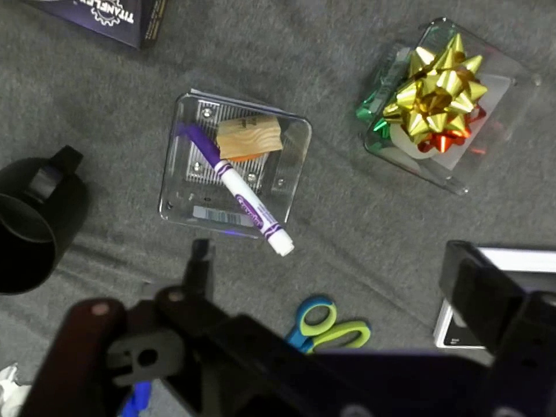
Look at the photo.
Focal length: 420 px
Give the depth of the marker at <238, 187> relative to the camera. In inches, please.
13.6 in.

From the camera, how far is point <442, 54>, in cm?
29.2 cm.

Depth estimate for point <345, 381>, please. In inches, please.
3.0 in.

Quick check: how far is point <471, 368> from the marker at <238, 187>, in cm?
26.8 cm.

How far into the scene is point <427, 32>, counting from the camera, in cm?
29.9 cm.

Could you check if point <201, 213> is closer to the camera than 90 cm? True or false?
True.

